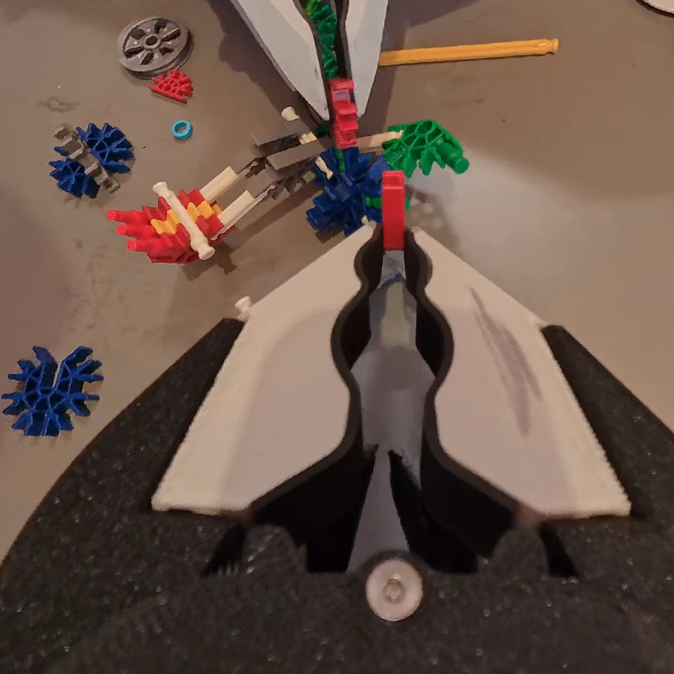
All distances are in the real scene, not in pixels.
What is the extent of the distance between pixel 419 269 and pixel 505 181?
100 millimetres

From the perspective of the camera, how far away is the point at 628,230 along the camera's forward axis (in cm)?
17.3

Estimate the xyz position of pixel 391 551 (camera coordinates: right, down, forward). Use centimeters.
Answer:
(2.0, 7.1, 17.1)

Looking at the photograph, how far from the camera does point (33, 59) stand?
0.879 ft

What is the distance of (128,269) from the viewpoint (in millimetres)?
222

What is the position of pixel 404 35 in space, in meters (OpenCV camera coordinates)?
(0.033, -0.149, 0.218)

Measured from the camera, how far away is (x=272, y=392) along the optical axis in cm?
8.4

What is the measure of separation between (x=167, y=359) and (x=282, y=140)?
9.9 centimetres

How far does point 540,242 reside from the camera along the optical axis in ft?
0.592

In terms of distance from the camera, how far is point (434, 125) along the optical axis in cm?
16.8

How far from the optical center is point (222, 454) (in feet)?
0.246

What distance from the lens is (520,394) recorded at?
3.10 inches

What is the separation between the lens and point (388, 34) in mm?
220

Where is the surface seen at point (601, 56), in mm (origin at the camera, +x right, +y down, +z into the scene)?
(120, -127, 191)
